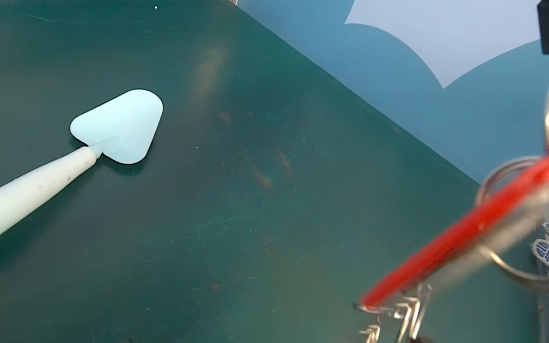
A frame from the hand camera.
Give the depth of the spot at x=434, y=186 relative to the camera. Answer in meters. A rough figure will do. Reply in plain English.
It's roughly 0.51 meters from the lens.
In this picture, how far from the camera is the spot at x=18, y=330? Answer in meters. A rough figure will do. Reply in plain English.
Its depth is about 0.21 meters.
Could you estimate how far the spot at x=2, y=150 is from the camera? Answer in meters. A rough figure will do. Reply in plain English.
Close to 0.28 meters.
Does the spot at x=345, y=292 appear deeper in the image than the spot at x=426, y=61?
No.
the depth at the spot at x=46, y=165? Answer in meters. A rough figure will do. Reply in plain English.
About 0.26 meters.
